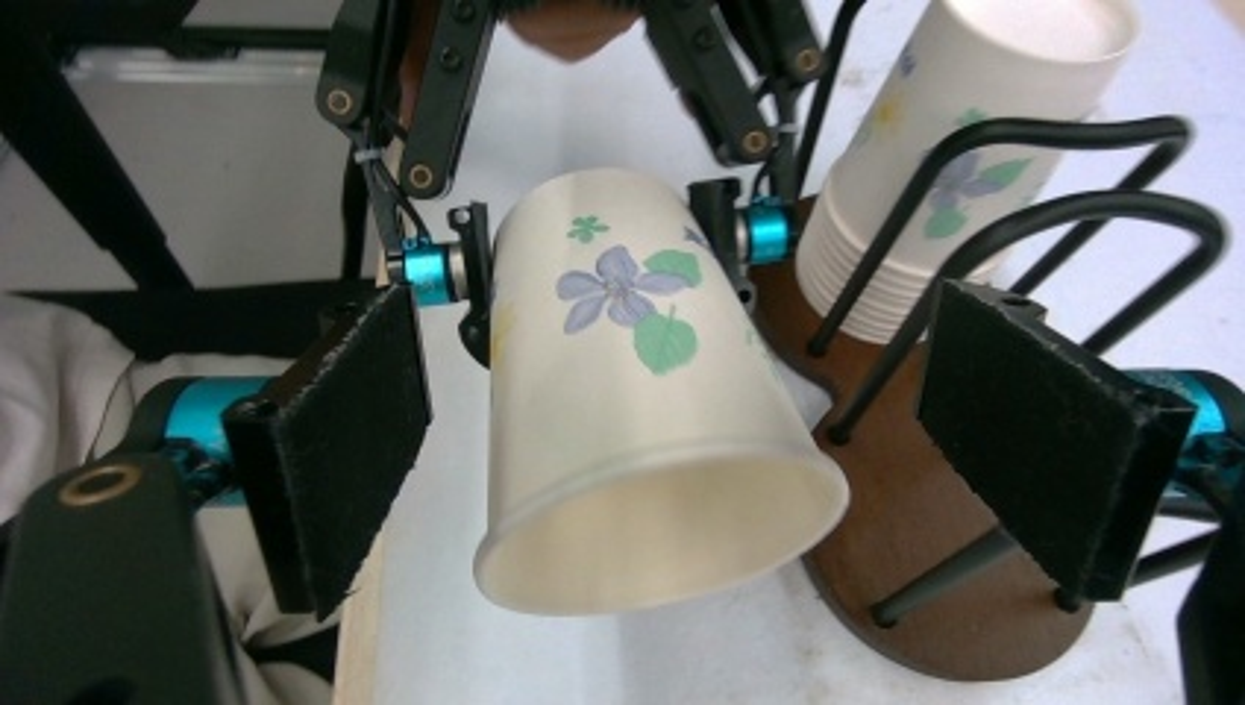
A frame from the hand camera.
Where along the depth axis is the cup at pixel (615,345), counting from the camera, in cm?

10.3 cm

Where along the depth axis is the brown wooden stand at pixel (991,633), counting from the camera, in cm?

20.3 cm

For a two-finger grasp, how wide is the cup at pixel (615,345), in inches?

2.1 in

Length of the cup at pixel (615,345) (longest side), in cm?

8.4 cm

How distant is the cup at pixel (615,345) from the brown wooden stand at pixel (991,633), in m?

0.181 m

